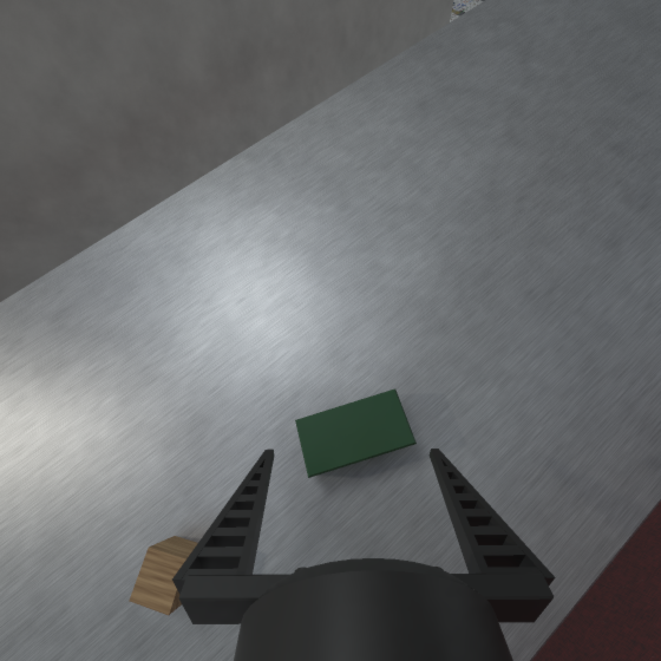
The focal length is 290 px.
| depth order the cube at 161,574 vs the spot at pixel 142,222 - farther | The spot at pixel 142,222. |
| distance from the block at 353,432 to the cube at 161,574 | 14.6 centimeters. |
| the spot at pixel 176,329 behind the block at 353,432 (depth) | 7.7 centimeters. |
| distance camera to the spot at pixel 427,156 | 32.9 centimeters. |
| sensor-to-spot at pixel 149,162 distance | 45.0 centimeters. |
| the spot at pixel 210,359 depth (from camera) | 26.0 centimeters. |
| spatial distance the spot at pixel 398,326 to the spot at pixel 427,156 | 21.7 centimeters. |
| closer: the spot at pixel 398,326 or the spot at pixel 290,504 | The spot at pixel 290,504. |
